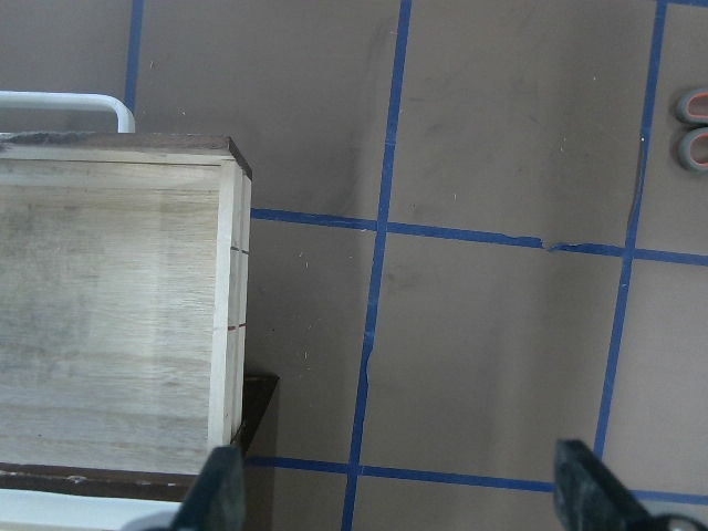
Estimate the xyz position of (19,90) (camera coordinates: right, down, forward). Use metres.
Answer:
(-0.309, -0.163, 0.469)

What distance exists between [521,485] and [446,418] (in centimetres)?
10.2

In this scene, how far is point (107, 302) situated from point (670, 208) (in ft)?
1.638

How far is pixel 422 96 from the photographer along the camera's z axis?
475 millimetres

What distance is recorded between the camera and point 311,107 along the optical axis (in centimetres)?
47.4

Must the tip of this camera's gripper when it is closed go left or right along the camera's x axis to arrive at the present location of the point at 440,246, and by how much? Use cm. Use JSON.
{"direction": "right", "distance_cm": 6.9}

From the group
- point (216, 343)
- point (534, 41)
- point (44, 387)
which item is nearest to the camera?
point (216, 343)

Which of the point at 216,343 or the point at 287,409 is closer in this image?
the point at 216,343

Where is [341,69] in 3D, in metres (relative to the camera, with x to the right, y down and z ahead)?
(-0.013, -0.182, 0.472)

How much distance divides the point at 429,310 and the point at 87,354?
0.956ft

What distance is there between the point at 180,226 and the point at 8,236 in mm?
124

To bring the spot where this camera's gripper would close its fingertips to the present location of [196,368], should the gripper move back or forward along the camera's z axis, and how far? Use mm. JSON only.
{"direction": "forward", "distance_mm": 208}

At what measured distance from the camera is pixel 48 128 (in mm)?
473

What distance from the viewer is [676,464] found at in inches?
20.03

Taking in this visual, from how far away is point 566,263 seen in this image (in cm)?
49.0

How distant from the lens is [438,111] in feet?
1.564

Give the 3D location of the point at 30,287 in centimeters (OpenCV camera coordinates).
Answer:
(-23.3, 1.4, 36.7)

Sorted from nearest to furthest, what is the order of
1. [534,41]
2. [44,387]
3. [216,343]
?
[216,343] < [44,387] < [534,41]

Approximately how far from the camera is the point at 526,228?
1.598 ft

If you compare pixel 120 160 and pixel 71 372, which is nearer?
pixel 120 160

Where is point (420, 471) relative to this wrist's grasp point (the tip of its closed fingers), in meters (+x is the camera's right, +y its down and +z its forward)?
(0.052, 0.143, 0.344)

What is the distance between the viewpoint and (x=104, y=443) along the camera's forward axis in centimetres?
36.3

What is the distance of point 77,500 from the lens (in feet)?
0.930

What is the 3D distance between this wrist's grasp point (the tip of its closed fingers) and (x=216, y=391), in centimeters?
18.9

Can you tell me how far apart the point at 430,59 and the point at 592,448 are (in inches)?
16.01

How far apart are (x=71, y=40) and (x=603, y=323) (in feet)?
1.849
